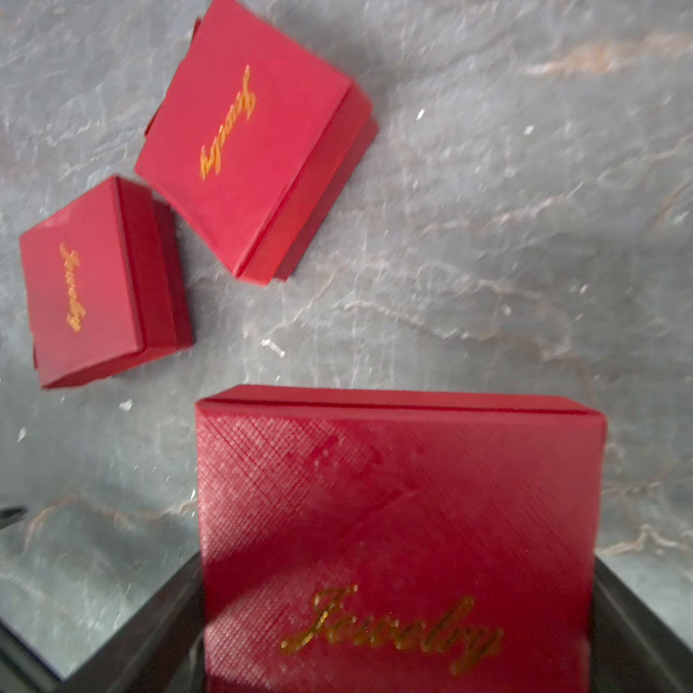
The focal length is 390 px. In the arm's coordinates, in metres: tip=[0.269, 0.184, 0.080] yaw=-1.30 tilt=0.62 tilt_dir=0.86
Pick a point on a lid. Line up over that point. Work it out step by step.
Lid: pixel (398, 496)
Spot straight below the gripper: (392, 566)
Gap right in the picture ≈ 0.008 m
Gap up in the picture ≈ 0.022 m
Picture right, in the arm's axes = (cos(yaw), sin(yaw)) = (cos(-1.30), sin(-1.30)) = (0.267, -0.964)
Picture up, in the arm's axes = (-sin(yaw), cos(yaw)) = (0.964, 0.267)
Move = gap right × picture right + gap up × picture up = 0.008 × (0.267, -0.964) + 0.022 × (0.964, 0.267) = (0.023, -0.002) m
New position = tip + move = (0.269, 0.184) + (0.023, -0.002) = (0.292, 0.182) m
Length of the move = √(0.023² + (-0.002)²) = 0.023 m
Lined up already (within 0.02 m)? 0.023 ≥ 0.02, so no
